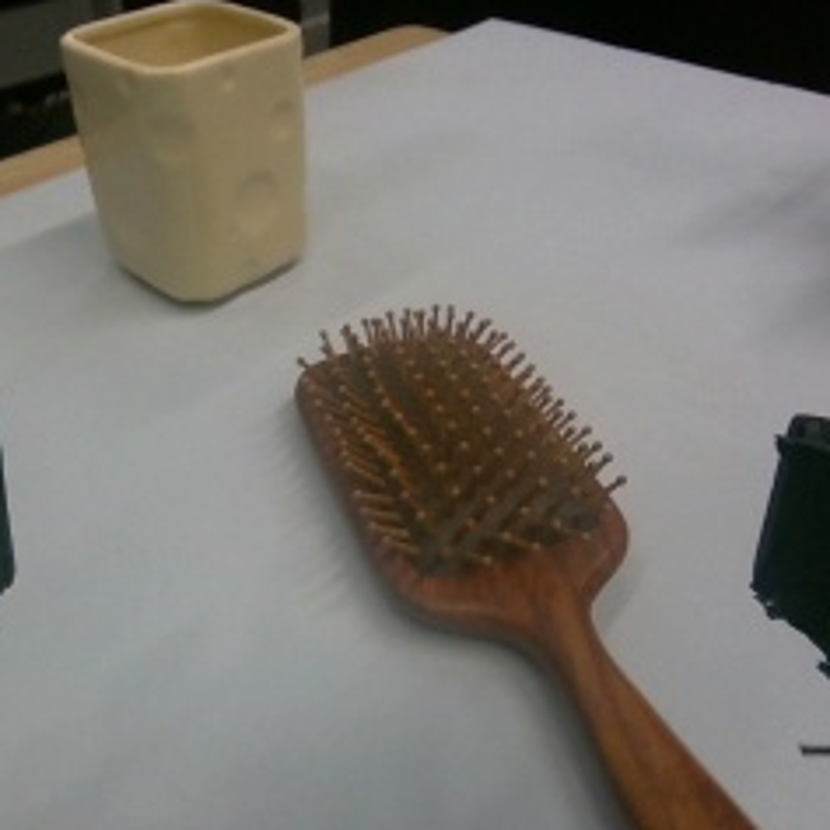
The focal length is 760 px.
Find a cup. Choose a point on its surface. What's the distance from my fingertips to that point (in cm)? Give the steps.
Where the fingertips would meet: pixel (376, 460), depth ≈ 11.4 cm
Cup: pixel (190, 145), depth ≈ 30.6 cm
Ahead = object depth - fingertip depth = 30.6 - 11.4 = 19.2 cm
Right of the fingertips ≈ -5.8 cm
Down from the fingertips ≈ -11.4 cm
Straight-line distance = √(ahead² + right² + down²) = √(19.2² + (-5.8)² + (-11.4)²) = 23.1 cm
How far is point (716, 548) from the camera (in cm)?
25.2
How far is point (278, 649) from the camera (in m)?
0.230
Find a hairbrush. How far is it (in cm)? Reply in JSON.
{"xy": [464, 471], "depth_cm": 24.3}
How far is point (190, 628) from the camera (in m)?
0.237
